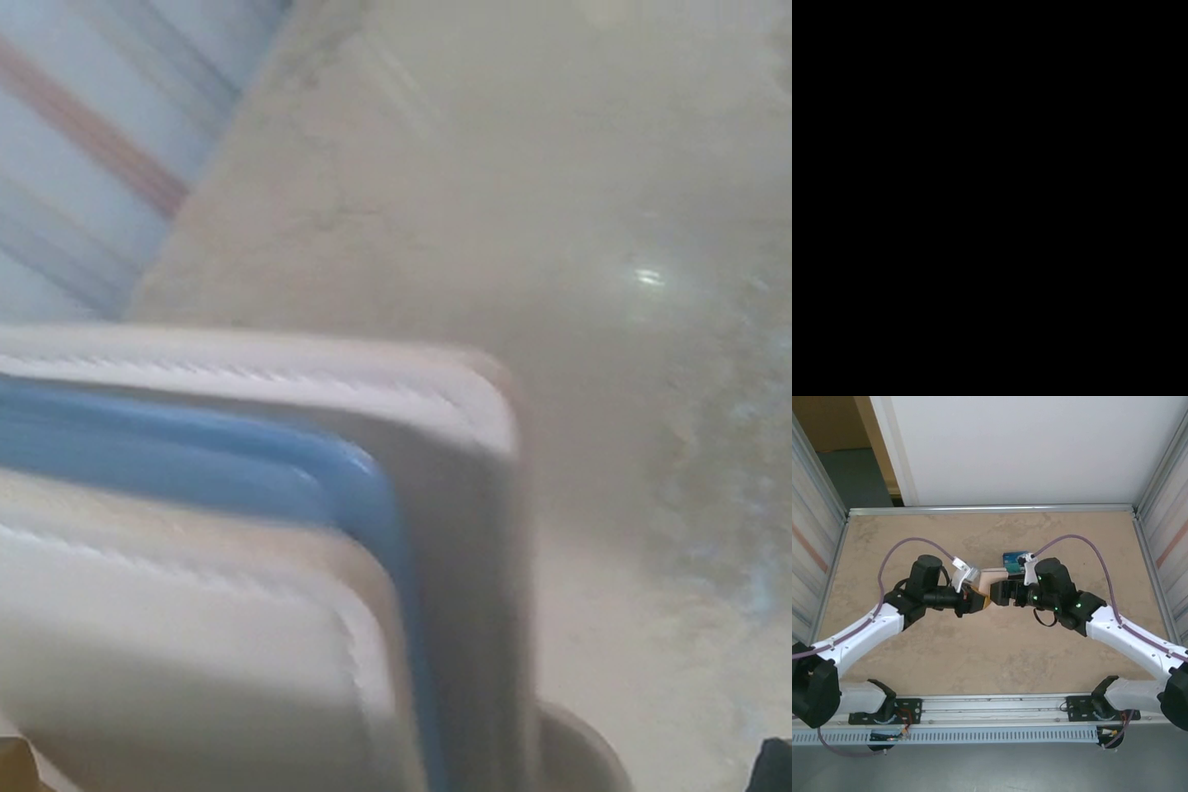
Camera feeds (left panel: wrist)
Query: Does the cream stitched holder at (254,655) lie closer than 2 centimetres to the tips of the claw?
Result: no
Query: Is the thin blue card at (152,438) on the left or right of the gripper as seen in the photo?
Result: left
